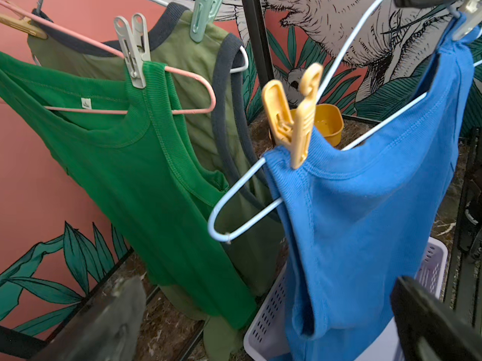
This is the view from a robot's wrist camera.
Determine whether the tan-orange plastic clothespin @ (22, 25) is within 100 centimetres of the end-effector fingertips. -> Yes
